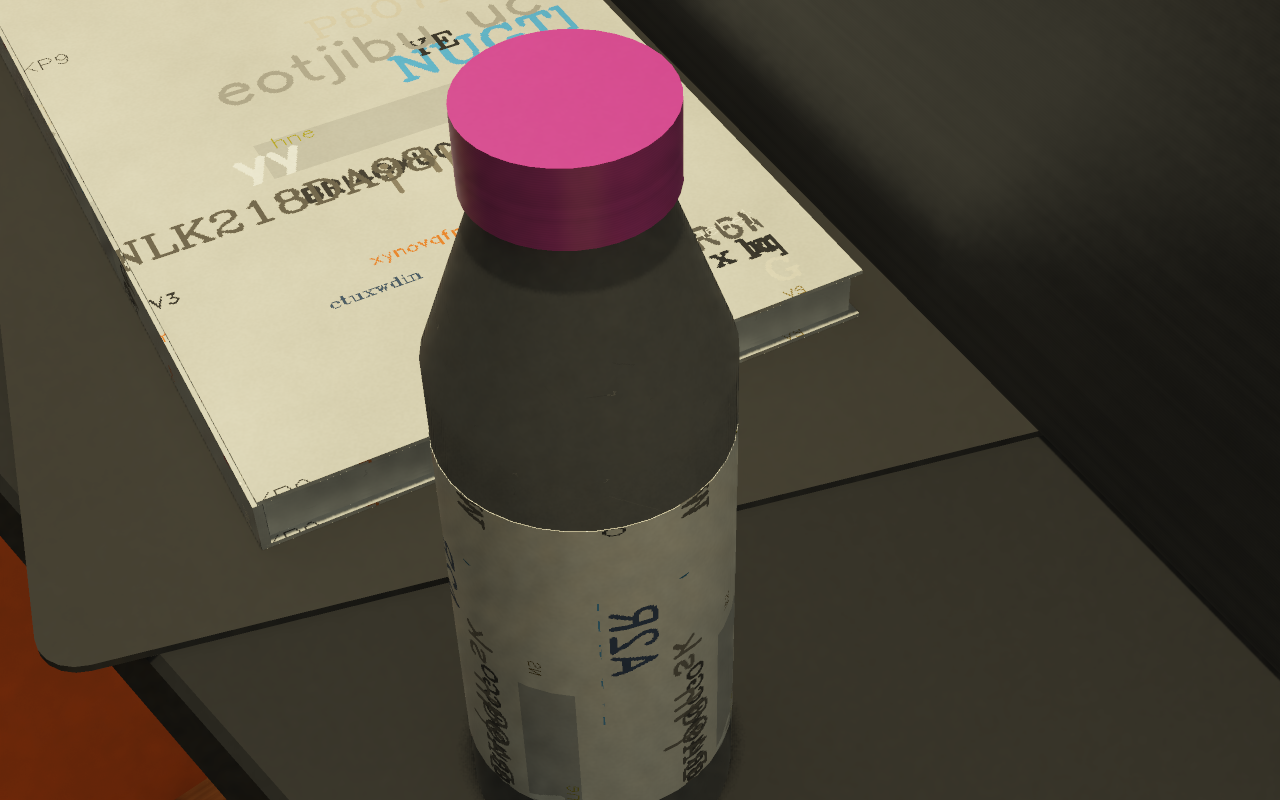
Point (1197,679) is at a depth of 0.351 m.
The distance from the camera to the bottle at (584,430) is 0.255 m.
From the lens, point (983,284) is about 0.393 m away.
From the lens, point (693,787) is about 0.322 m away.
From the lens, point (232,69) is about 0.468 m away.
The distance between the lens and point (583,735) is 0.300 m.
